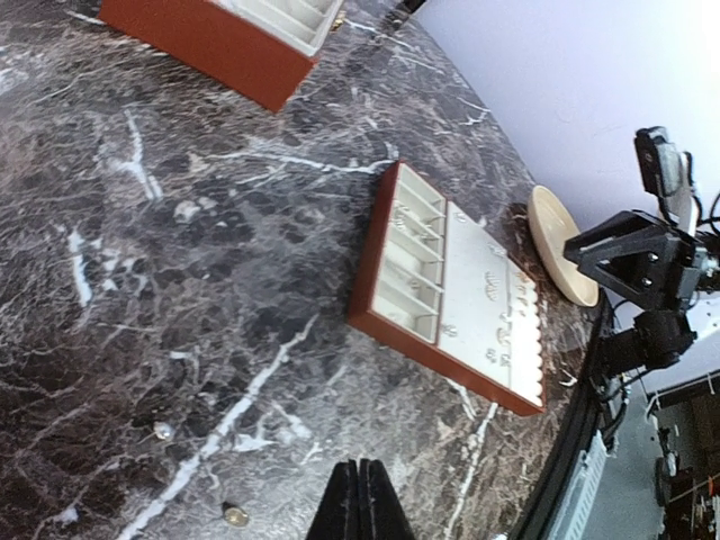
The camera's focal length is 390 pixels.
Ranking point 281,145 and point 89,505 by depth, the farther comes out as point 281,145.
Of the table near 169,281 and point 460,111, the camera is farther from point 460,111.
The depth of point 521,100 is 26 in.
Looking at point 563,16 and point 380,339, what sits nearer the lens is point 380,339.
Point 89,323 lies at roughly 6 in from the camera.
